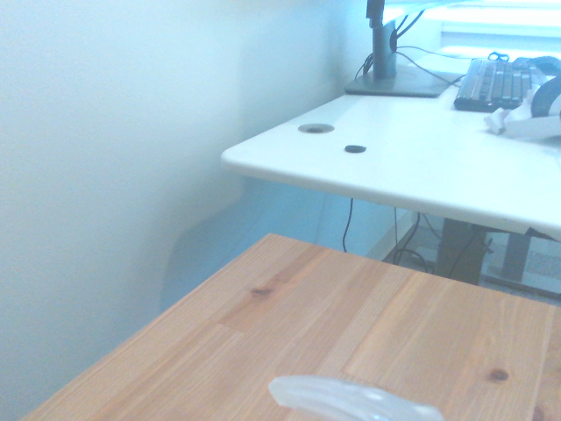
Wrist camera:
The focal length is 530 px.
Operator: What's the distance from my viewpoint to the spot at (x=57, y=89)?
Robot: 21.5 inches.
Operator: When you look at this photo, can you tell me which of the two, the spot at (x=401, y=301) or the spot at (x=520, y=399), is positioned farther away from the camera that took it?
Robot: The spot at (x=401, y=301).
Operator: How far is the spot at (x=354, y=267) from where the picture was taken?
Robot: 22.0 inches.
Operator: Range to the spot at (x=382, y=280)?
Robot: 21.1 inches.
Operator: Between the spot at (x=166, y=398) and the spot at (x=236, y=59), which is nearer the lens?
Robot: The spot at (x=166, y=398).
